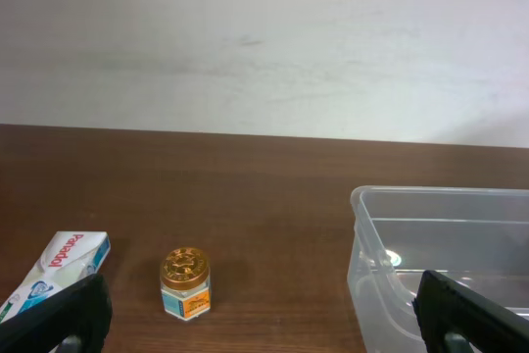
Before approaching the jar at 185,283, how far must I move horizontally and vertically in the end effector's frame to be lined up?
In the gripper's own frame, pointing the fingers straight at the jar at 185,283 calls for a shift of 64 mm left and 114 mm down.
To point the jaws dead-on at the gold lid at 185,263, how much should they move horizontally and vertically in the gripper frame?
In the gripper frame, pointing the fingers straight at the gold lid at 185,263 calls for a shift of 67 mm left and 107 mm down.
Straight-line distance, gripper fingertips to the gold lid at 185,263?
About 184 mm straight-line.
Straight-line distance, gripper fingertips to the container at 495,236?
About 309 mm straight-line.
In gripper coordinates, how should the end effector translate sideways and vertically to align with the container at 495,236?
Move the gripper 223 mm right and 116 mm down.
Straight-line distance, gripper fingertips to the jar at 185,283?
About 175 mm straight-line.
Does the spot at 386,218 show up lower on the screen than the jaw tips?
No.
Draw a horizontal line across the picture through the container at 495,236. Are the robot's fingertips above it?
No.
